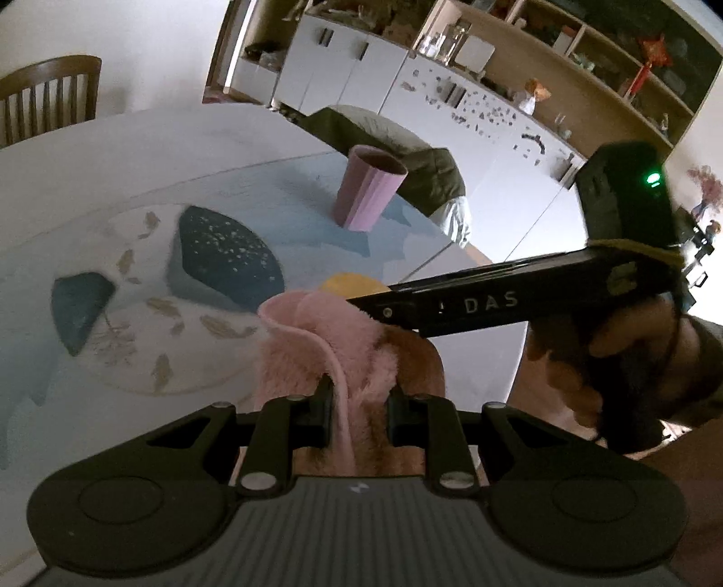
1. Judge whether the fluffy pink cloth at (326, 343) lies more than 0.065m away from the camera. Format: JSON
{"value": true}
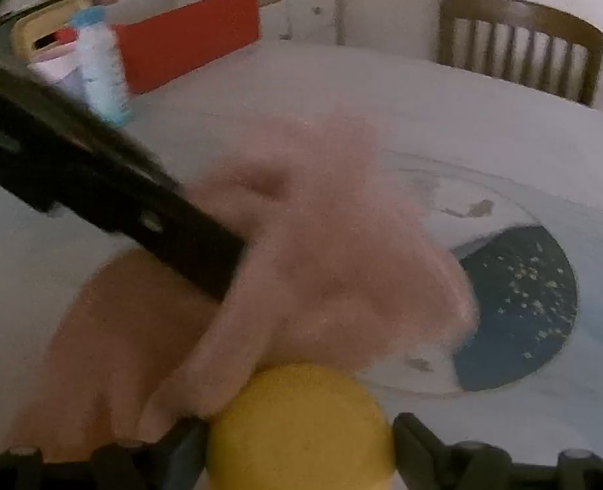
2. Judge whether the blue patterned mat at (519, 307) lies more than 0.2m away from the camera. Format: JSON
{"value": true}
